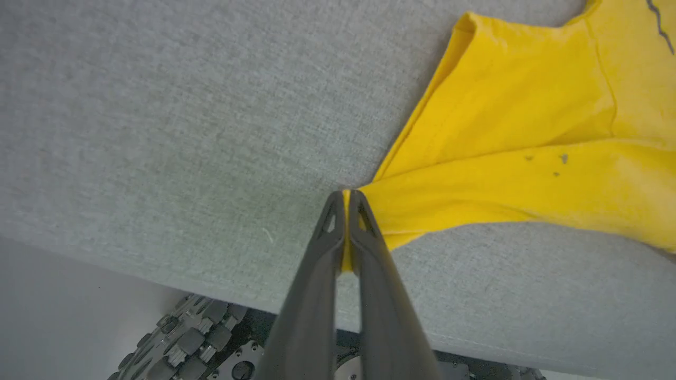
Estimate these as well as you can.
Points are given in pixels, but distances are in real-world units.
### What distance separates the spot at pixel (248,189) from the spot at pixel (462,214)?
That's roughly 0.094 meters.

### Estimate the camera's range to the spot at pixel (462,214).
The camera is 0.116 meters from the spot at pixel (462,214).

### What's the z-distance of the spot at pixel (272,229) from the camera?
It's about 0.104 meters away.

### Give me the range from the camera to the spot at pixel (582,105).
About 0.121 meters from the camera.

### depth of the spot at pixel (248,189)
0.099 meters from the camera.

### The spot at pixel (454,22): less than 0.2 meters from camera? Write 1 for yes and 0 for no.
1

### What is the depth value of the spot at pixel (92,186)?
0.088 meters, roughly.

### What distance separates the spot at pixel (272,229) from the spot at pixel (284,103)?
Roughly 0.050 meters in a straight line.

